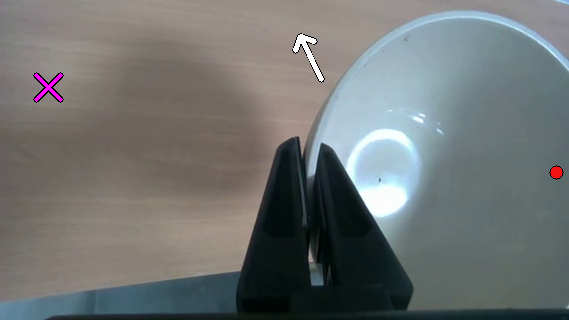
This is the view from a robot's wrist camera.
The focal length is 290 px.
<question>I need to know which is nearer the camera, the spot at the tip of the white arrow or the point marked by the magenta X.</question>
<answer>the point marked by the magenta X</answer>
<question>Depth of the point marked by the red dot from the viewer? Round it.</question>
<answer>12 cm</answer>
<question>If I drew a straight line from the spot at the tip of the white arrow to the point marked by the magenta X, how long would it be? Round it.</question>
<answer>26 cm</answer>
